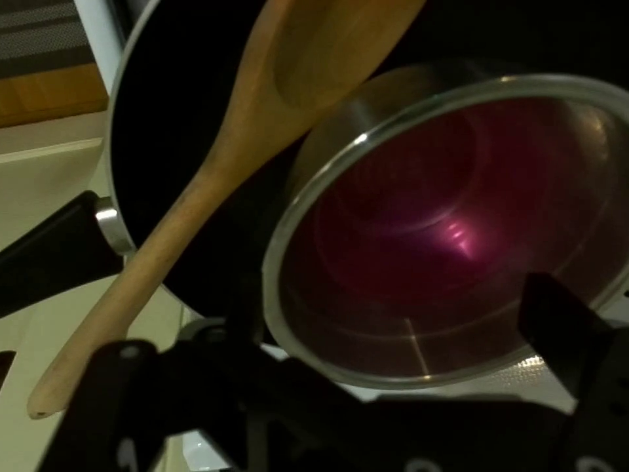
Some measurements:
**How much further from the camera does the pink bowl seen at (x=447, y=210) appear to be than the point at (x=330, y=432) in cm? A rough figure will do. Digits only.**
19

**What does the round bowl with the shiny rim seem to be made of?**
It seems to be made of shiny metal, perhaps stainless steel.

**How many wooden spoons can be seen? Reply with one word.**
One

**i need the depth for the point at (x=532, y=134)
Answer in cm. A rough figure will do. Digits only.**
23

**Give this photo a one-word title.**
Cookware

